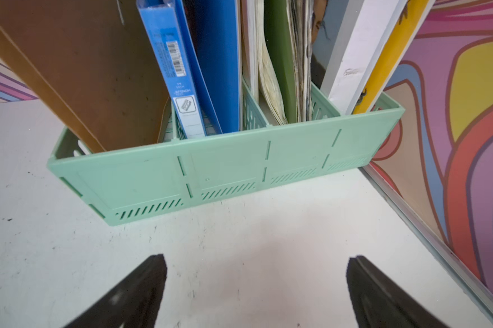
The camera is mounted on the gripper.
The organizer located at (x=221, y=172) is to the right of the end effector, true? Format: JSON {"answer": false}
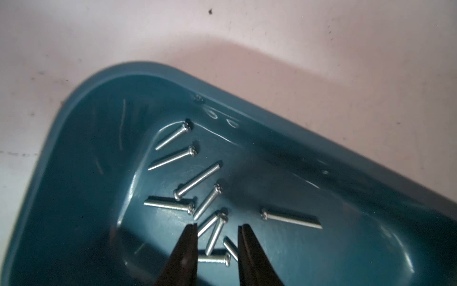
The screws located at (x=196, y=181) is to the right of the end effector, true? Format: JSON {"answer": false}
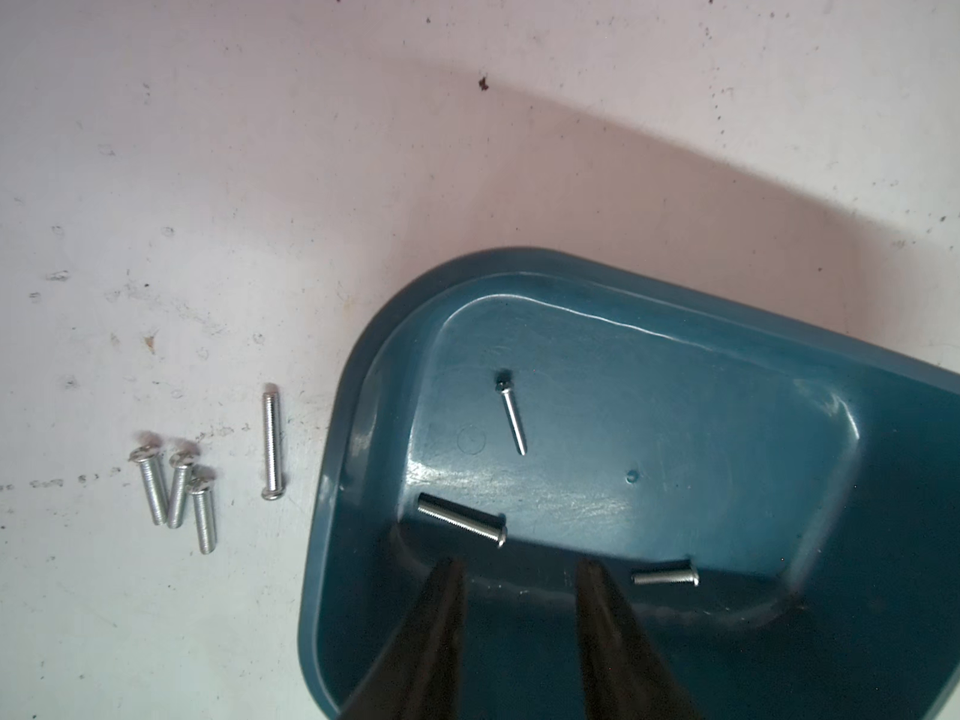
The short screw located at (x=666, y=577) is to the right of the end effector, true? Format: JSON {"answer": true}
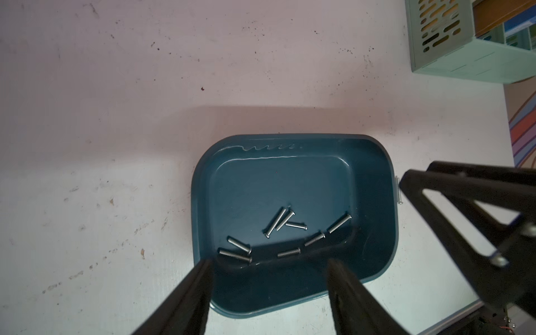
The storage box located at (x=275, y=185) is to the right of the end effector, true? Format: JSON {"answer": true}
